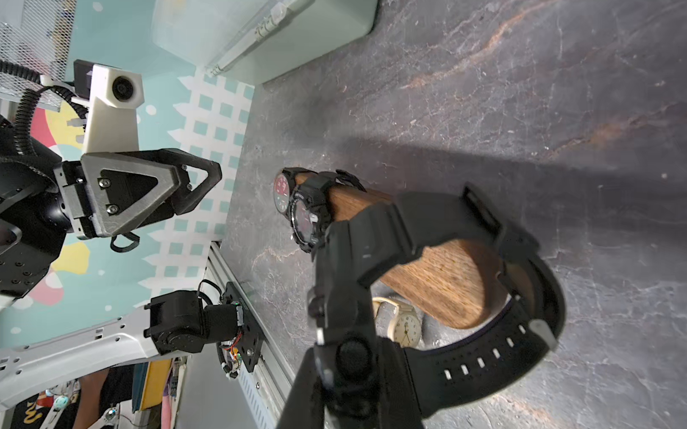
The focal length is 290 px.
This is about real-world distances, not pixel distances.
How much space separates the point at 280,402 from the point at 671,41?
51.3 cm

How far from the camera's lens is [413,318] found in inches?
9.80

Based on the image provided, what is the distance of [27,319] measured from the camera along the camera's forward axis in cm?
61.7

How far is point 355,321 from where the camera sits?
3.03 inches

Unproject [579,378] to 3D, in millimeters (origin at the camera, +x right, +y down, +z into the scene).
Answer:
(140, 90, 172)

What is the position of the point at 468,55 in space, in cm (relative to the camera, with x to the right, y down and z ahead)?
(11.2, -13.3, 25.2)

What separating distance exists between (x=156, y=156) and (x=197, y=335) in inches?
12.60

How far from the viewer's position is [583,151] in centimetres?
18.2

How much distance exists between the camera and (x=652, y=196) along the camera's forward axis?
0.156 metres

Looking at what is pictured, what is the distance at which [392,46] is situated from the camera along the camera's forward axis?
328 millimetres

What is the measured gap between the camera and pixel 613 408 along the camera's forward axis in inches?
6.28

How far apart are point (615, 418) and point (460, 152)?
184 mm

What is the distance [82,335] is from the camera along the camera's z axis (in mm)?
423

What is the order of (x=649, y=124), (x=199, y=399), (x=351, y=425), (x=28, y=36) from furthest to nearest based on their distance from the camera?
1. (x=199, y=399)
2. (x=28, y=36)
3. (x=649, y=124)
4. (x=351, y=425)

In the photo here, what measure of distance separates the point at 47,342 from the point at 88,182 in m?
0.339

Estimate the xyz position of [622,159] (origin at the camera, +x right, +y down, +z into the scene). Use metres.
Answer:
(0.164, -0.030, 0.167)

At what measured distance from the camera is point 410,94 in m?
0.300

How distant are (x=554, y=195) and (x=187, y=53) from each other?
2.036 feet

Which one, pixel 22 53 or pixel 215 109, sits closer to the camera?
pixel 22 53

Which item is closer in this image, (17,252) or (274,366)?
(17,252)

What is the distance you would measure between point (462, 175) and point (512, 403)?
15.8 cm

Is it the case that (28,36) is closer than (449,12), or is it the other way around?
(449,12)

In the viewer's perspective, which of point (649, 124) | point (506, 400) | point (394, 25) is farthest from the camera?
point (394, 25)
